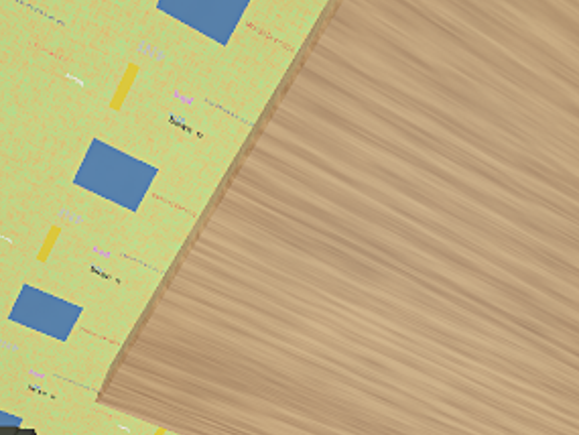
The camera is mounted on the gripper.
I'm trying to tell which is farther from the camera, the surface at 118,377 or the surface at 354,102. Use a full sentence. Of the surface at 118,377 and the surface at 354,102, the more distant from the viewpoint is the surface at 118,377.
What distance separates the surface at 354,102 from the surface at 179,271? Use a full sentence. Measured point to point, the surface at 354,102 and the surface at 179,271 are 12.1 cm apart.
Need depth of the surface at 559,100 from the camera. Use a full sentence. The estimated depth of the surface at 559,100 from the camera is 30.8 cm.
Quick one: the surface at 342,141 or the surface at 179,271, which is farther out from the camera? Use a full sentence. Comparing the surface at 342,141 and the surface at 179,271, the more distant object is the surface at 179,271.
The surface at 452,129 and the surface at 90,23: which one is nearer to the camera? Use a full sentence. Of the surface at 452,129 and the surface at 90,23, the lower depth value goes to the surface at 452,129.
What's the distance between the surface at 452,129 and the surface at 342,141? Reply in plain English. Straight-line distance, the surface at 452,129 to the surface at 342,141: 4.6 cm.
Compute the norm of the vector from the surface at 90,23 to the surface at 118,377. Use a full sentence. From the surface at 90,23 to the surface at 118,377 it is 80.0 cm.
